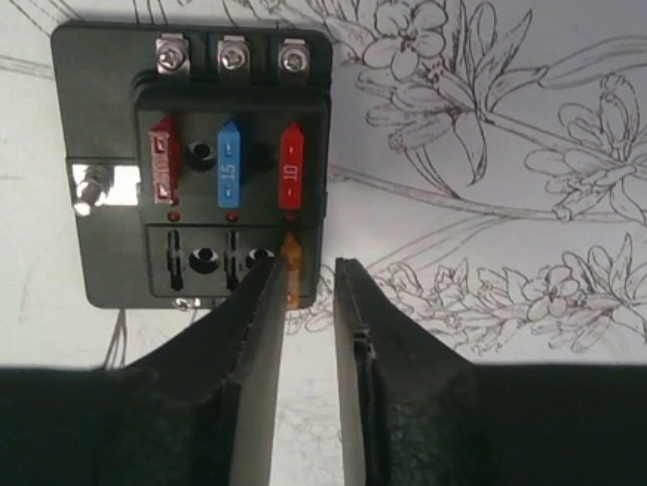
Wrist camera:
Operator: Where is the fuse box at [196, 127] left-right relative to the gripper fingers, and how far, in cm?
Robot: Left: 2.5 cm
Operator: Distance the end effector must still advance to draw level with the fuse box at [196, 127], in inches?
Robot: Roughly 1.0 in
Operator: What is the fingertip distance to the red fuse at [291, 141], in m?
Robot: Roughly 0.033 m
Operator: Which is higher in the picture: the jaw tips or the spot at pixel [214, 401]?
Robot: The jaw tips
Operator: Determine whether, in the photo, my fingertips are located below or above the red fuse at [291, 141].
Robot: Below
